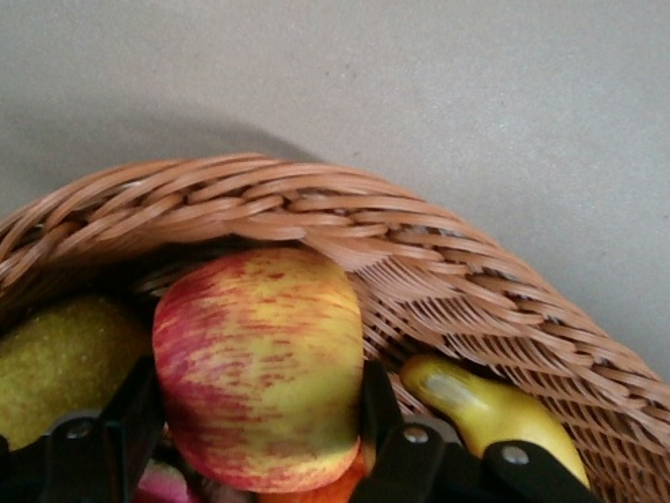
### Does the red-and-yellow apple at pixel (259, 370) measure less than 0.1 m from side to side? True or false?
True.

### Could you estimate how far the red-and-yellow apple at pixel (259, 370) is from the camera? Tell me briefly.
About 0.121 m from the camera.

